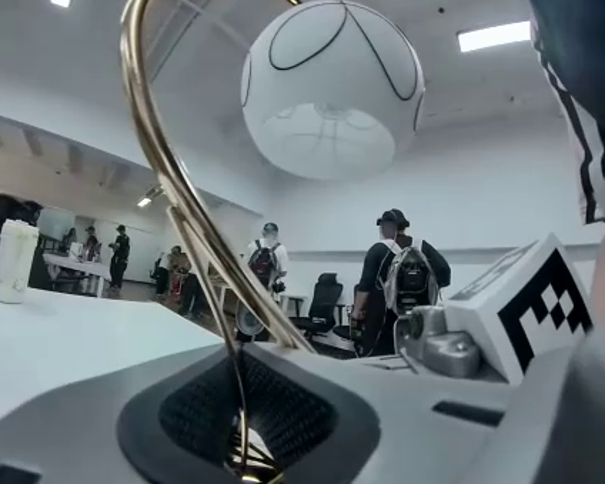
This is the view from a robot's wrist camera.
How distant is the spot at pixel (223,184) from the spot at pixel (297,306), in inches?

89.1 inches

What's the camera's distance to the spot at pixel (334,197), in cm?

350.2 centimeters

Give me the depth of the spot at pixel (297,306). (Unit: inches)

127.5 inches

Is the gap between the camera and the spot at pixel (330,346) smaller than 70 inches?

no

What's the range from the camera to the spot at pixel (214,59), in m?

2.023 meters

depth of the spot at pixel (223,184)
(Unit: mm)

3262 millimeters

